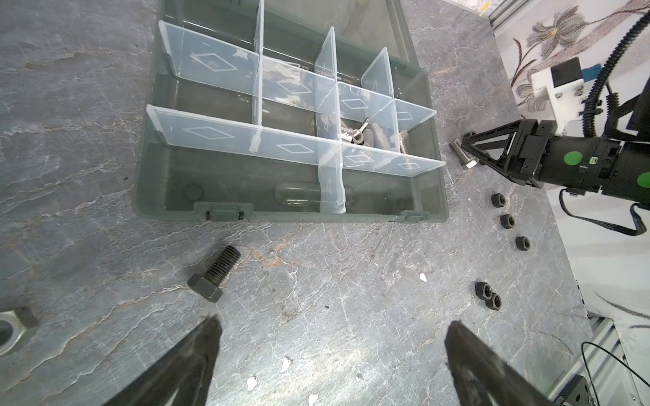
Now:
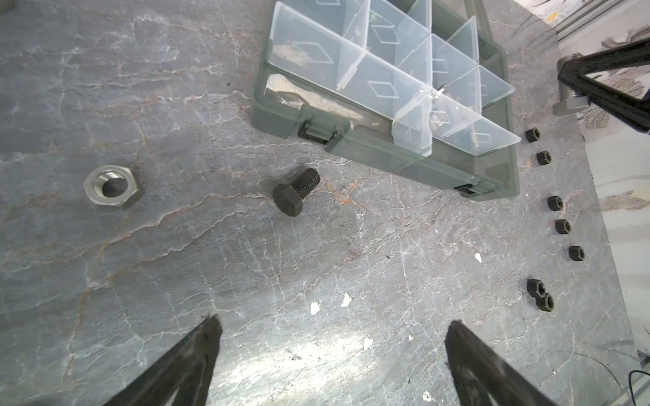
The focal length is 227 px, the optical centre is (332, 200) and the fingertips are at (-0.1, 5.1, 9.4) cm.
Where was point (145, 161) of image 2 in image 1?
[35, 290]
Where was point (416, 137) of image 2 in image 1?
[334, 191]
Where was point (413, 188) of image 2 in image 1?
[348, 229]
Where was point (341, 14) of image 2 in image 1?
[241, 77]
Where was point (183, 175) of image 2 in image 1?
[85, 291]
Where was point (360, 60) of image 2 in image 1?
[259, 133]
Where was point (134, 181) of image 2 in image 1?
[20, 322]
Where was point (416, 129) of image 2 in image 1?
[333, 183]
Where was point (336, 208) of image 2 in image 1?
[265, 274]
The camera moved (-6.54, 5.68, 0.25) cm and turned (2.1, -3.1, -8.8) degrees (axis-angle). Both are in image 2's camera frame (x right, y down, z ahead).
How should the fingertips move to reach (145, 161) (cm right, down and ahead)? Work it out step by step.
Same point in image 1: (35, 290)
Lens distortion: small
Corrected for the turn = (35, 290) rotated by (-2.1, 3.1, 8.8) degrees = (53, 250)
Parallax in x = 53 - 145 = -92 px
Pixels from centre = 53 - 332 = -279 px
Depth = (focal length × move right - pixels from centre × move ahead) / parallax = (227 × (-6.54) - (-279) × 0.25) / (-92) = (-1484.58 - (-69.75)) / (-92) = -1414.83 / (-92) = 15.4 cm
Right of the camera ≈ -12.8 cm
Down from the camera ≈ -2.5 cm
Offset = (right, down, depth) - fingertips = (-12.8, -2.5, 15.4) - (-0.1, 5.1, 9.4) = (-12.7, -7.6, 6.0) cm
Between the fingers? no
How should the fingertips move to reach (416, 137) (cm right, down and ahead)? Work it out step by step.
Same point in image 1: (334, 191)
Lens distortion: small
Corrected for the turn = (334, 191) rotated by (-2.1, 3.1, 8.8) degrees = (347, 201)
Parallax in x = 347 - 416 = -69 px
Pixels from centre = 347 - 332 = 15 px
Depth = (focal length × move right - pixels from centre × move ahead) / parallax = (227 × (-6.54) - 15 × 0.25) / (-69) = (-1484.58 - 3.75) / (-69) = -1488.33 / (-69) = 21.6 cm
Right of the camera ≈ 8.1 cm
Down from the camera ≈ -5.6 cm
Offset = (right, down, depth) - fingertips = (8.1, -5.6, 21.6) - (-0.1, 5.1, 9.4) = (8.2, -10.7, 12.2) cm
Between the fingers? no
